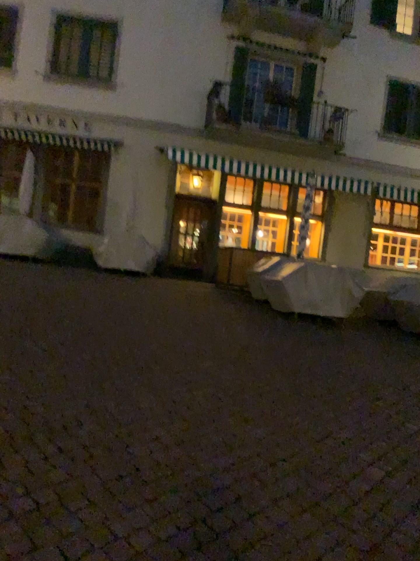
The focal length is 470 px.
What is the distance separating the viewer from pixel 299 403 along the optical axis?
3.56 meters

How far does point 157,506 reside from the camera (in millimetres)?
2014

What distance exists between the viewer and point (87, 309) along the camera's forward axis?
496 centimetres

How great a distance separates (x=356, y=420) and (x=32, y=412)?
218cm

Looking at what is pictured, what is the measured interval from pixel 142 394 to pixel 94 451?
83 cm

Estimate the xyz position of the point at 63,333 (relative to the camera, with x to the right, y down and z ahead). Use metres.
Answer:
(-1.28, 0.51, 4.08)

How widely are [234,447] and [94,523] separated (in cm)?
104

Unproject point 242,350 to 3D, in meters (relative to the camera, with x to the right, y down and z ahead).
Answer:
(0.35, 0.79, 4.83)

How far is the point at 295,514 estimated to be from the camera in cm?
208

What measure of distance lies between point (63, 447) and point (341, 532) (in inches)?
55.2

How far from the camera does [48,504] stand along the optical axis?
6.33 ft

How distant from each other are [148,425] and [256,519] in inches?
39.4

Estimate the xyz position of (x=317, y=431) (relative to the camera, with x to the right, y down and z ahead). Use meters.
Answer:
(0.70, 1.02, 3.04)

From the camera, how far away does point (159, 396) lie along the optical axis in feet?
10.6

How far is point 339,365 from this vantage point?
4.79 m

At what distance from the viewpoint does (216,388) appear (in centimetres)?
362

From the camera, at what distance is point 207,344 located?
4750mm
